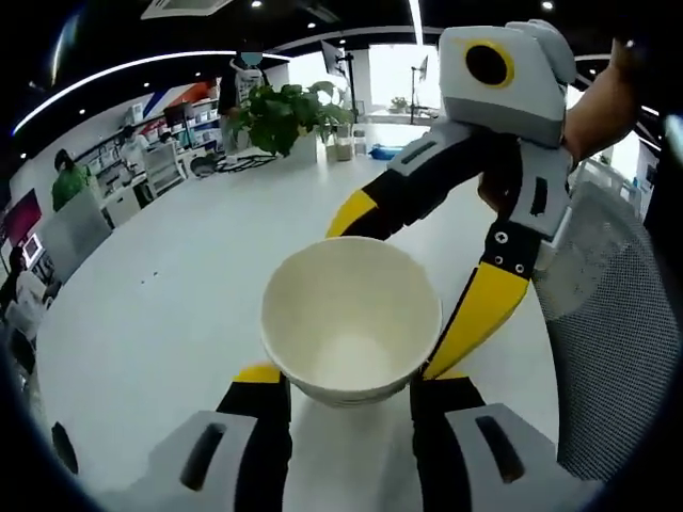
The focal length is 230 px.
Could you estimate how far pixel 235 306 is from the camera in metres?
0.246

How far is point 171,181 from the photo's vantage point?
2044 mm

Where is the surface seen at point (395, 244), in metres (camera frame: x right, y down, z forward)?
(0.071, -0.015, 0.323)

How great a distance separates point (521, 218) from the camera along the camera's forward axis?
3.21 inches

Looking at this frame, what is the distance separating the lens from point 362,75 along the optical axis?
415.1cm

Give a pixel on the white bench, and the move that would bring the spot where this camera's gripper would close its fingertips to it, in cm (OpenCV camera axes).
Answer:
[160, 321], offset (-25.4, 4.1, 9.8)

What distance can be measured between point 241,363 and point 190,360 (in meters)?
0.068

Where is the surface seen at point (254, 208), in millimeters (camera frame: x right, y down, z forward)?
(-202, -102, 459)

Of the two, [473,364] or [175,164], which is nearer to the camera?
[473,364]

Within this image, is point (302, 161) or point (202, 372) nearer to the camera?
point (202, 372)

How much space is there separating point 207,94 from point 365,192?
6556 millimetres

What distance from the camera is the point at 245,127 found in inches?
23.33

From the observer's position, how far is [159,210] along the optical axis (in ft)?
1.868

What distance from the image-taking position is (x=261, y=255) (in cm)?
32.2

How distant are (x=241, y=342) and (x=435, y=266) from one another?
0.827 feet

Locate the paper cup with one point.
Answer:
[350, 331]

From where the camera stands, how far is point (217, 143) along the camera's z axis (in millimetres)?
4367

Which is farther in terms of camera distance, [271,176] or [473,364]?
[271,176]

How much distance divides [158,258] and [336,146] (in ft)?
2.021
